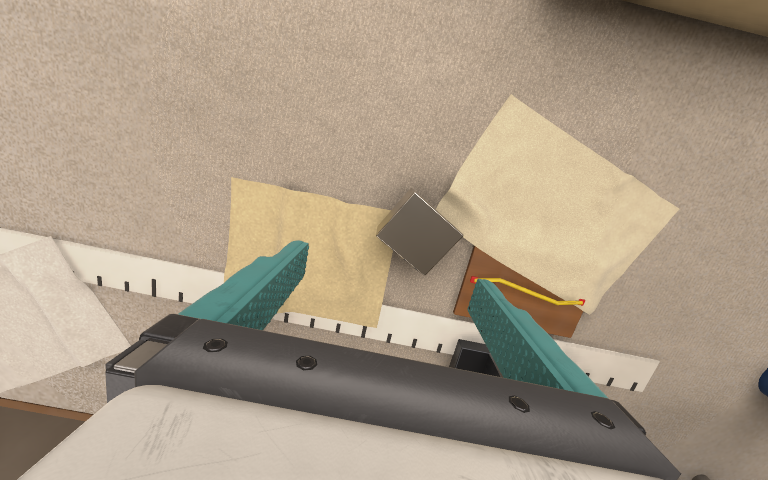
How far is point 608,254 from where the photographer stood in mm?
381

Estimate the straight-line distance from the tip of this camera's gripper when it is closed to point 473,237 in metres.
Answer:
0.226

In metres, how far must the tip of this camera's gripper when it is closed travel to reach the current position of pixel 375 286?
0.226

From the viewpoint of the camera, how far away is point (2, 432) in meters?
1.260

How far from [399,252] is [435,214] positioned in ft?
0.204

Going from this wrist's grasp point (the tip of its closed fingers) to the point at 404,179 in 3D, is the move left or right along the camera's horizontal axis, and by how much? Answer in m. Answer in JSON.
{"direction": "right", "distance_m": 0.023}

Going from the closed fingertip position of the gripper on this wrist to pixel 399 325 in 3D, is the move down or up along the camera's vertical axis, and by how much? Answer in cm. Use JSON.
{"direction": "down", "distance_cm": 10.3}

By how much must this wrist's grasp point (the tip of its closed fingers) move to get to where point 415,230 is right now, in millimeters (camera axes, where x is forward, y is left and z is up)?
(147, -33, 36)

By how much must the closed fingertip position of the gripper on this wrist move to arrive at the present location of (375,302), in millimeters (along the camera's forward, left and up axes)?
(224, 17, -67)

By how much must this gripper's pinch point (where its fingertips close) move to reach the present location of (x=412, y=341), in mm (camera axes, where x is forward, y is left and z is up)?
(242, -39, -130)

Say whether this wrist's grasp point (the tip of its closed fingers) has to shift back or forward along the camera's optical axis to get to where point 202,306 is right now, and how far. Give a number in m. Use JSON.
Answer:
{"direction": "back", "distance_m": 0.092}

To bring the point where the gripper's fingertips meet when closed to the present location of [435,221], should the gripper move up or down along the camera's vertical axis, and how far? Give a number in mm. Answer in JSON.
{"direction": "up", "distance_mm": 46}

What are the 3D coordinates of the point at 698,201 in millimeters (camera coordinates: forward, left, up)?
(365, -410, 50)

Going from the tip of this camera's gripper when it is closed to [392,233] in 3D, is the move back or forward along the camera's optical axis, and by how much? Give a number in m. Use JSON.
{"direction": "forward", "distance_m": 0.148}

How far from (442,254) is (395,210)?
0.078 metres

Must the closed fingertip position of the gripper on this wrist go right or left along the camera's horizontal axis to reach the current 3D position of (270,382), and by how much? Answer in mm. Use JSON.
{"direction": "left", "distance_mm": 27}

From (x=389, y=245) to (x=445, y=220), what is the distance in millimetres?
72

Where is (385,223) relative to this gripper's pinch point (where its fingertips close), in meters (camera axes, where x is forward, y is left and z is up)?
(0.151, 0.002, 0.044)

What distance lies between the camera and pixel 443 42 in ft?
1.059

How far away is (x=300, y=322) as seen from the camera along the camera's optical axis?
1.380 ft
